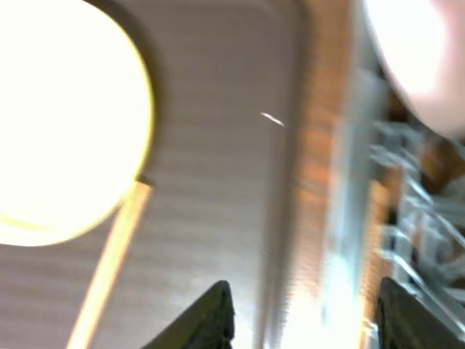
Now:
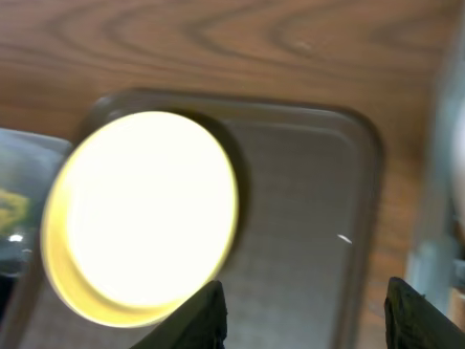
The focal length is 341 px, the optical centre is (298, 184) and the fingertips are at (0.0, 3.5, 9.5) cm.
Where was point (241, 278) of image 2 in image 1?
[166, 174]
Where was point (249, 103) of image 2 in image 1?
out of view
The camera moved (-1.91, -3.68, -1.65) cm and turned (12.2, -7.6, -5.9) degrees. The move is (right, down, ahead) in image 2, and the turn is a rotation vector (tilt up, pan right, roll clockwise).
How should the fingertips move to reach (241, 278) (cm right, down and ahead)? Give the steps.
Match in image 1: (166, 174)
Lens distortion: small
Corrected for the turn = (166, 174) rotated by (-12.2, 7.6, 5.9) degrees = (213, 235)
Parallax in y = 235 − 278 = -43 px
Pixels from centre = 235 − 184 = 51 px
Depth = (focal length × move down − pixels from centre × move ahead) / parallax = (341 × (-3.68) − 51 × (-1.65)) / (-43) = (-1254.88 − (-84.15)) / (-43) = -1170.73 / (-43) = 27.2 cm
Right of the camera = (x − centre x) × depth / focal length = (241 − 298) × 27.2 / 341 = -4.5 cm
Down from the camera = (y − centre y) × depth / focal length = (278 − 184) × 27.2 / 341 = 7.5 cm
Offset = (right, down, depth) − fingertips = (-4.5, 7.5, 27.2) − (0.0, 3.5, 9.5) = (-4.5, 4.0, 17.7) cm
Is that point where the fingertips would close? no
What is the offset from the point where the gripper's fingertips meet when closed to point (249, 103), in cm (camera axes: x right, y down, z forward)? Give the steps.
Match in image 1: out of view, so can't triangulate
Estimated depth ≈ 30.9 cm
Right of the camera = (x − centre x) × depth / focal length = (249 − 298) × 30.9 / 341 = -4.4 cm
Down from the camera = (y − centre y) × depth / focal length = (103 − 184) × 30.9 / 341 = -7.3 cm
Offset = (right, down, depth) − fingertips = (-4.4, -7.3, 30.9) − (0.0, 3.5, 9.5) = (-4.4, -10.8, 21.4) cm
Is that point where the fingertips would close? no
